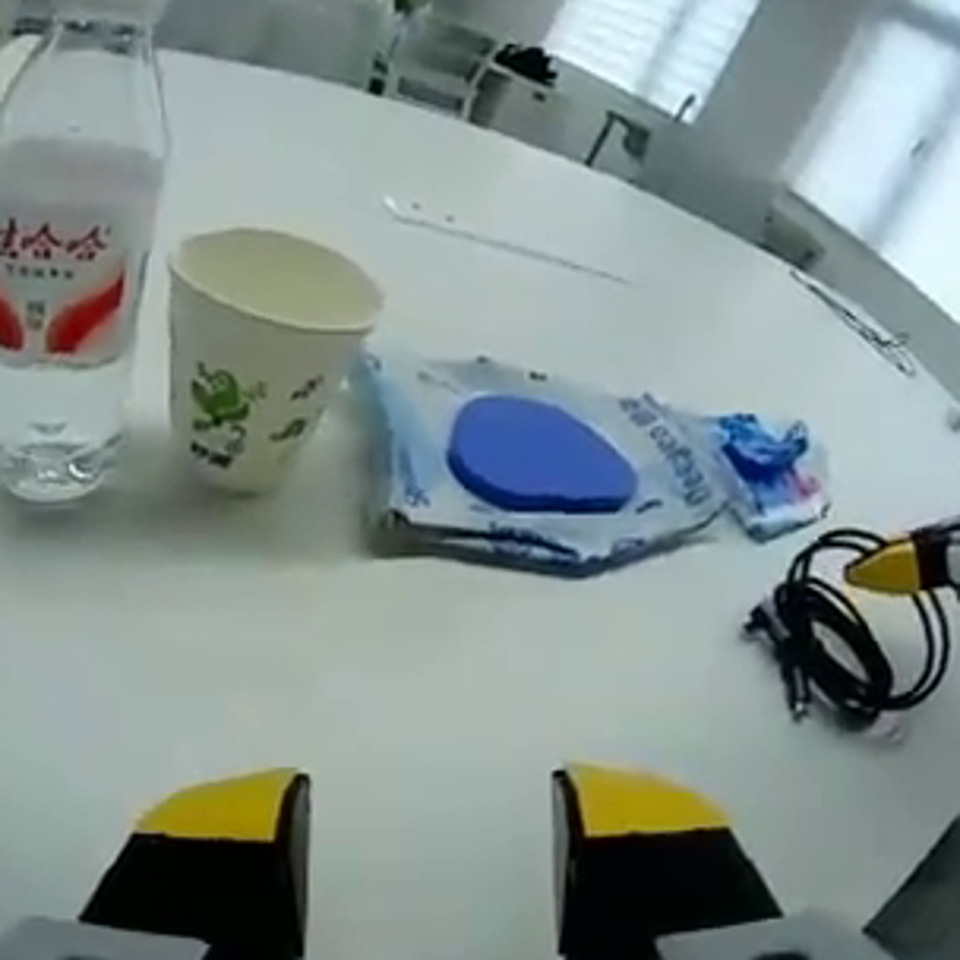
Question: What's the biggest dimension of the paper cup? Round it. Reply in plain English.
Answer: The real-world length of the paper cup comes to approximately 9 cm.

